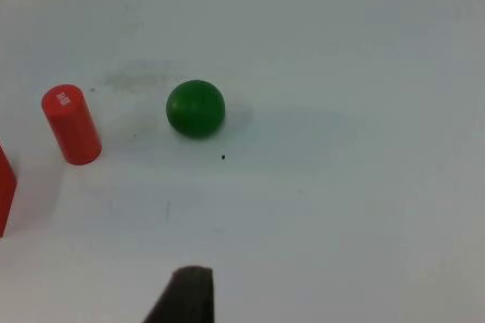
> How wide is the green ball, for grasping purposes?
The span of the green ball from edge to edge is 0.04m.
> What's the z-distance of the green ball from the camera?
The camera is separated from the green ball by 0.49m.
